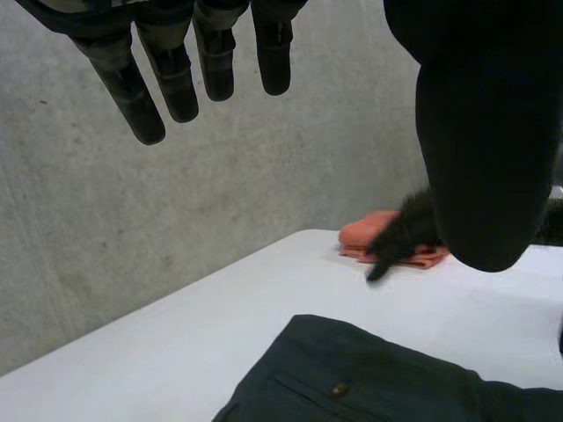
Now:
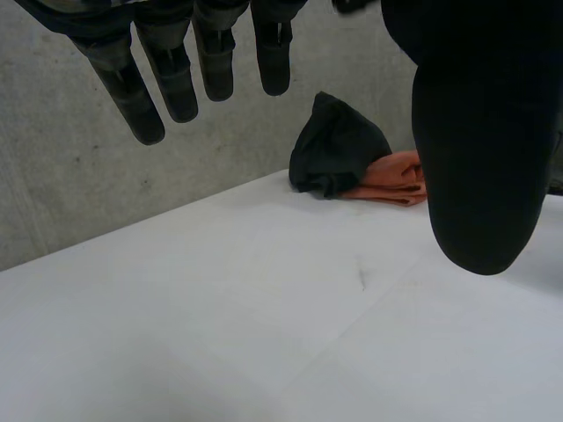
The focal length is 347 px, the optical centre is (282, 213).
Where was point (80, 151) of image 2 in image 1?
[106, 237]
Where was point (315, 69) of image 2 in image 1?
[321, 134]
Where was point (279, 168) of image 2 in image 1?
[293, 230]
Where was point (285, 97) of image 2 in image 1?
[294, 162]
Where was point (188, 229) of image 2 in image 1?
[210, 304]
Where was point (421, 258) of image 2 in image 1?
[443, 330]
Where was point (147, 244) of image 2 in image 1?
[171, 325]
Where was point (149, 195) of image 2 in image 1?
[170, 271]
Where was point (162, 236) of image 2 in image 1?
[185, 315]
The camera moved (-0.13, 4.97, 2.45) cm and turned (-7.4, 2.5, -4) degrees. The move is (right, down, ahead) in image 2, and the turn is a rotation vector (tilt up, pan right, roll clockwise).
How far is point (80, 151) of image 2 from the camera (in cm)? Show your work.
Match in image 1: (106, 237)
Lens distortion: small
Without the rotation = (106, 237) rotated by (7.4, -2.5, 4) degrees = (86, 179)
Shift in y = 179 - 151 = 28 px
Pixels from centre = 179 - 213 = -34 px
Depth = (focal length × move down - pixels from centre × move ahead) / shift = (347 × 4.97 - (-34) × 2.45) / 28 = (1724.59 - (-83.3)) / 28 = 1807.89 / 28 = 64.6 cm
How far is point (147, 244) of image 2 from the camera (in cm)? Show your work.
Match in image 1: (171, 325)
Lens distortion: small
Without the rotation = (171, 325) rotated by (7.4, -2.5, 4) degrees = (152, 270)
Shift in y = 270 - 244 = 26 px
Pixels from centre = 270 - 213 = 57 px
Depth = (focal length × move down - pixels from centre × move ahead) / shift = (347 × 4.97 - 57 × 2.45) / 26 = (1724.59 - 139.65) / 26 = 1584.94 / 26 = 61.0 cm
